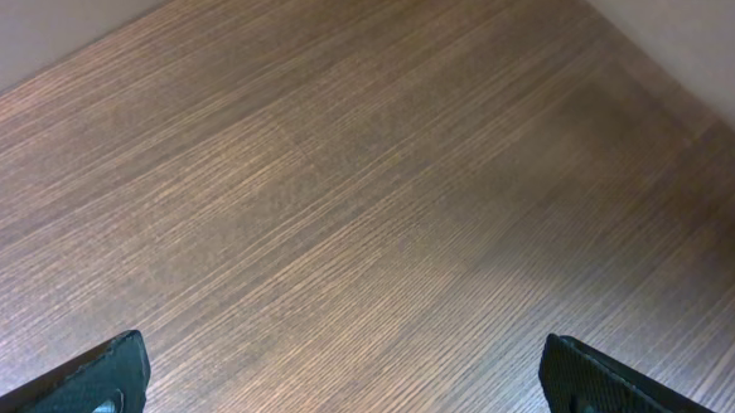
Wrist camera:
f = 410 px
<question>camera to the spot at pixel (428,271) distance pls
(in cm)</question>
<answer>about 30.9 cm</answer>
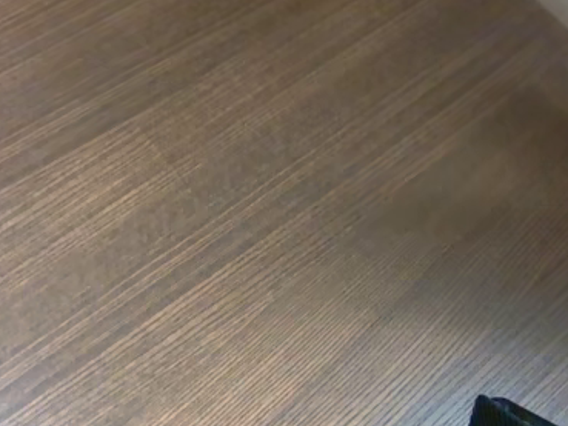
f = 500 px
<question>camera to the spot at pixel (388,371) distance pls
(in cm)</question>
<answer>about 30.4 cm</answer>
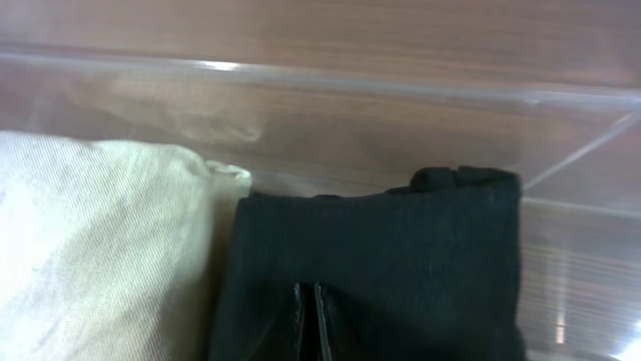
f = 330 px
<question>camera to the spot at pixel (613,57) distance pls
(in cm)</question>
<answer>about 16.7 cm</answer>
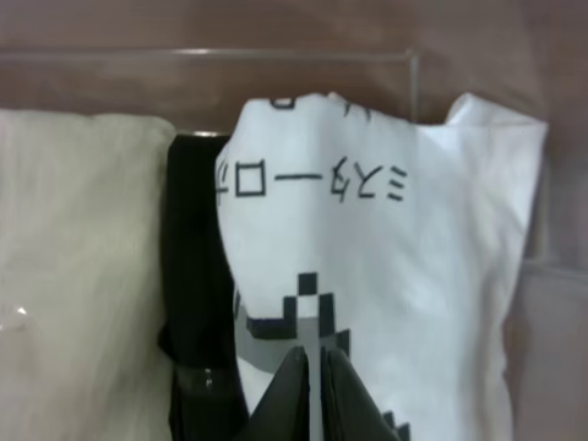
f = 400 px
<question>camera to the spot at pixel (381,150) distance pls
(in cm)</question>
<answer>about 15.7 cm</answer>
